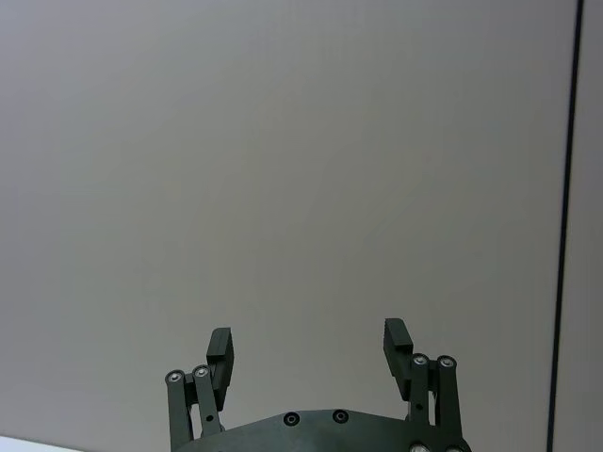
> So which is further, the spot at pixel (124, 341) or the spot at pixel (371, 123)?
The spot at pixel (124, 341).
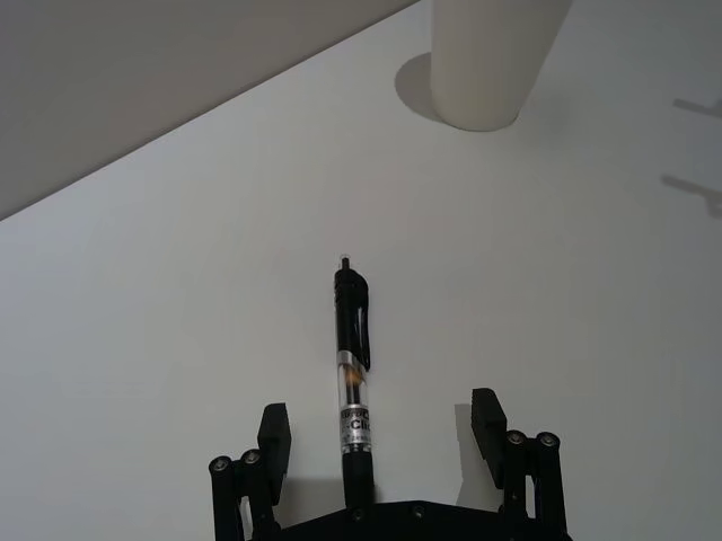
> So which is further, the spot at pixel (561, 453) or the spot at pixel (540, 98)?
The spot at pixel (540, 98).
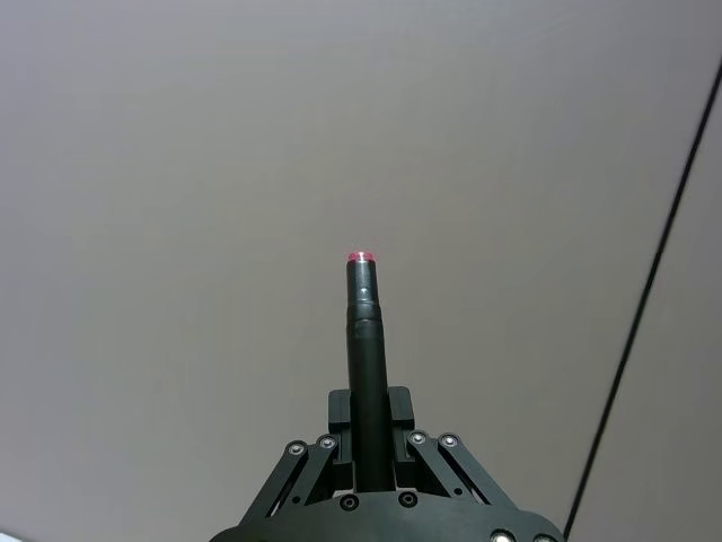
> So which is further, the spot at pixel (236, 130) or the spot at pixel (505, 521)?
The spot at pixel (236, 130).
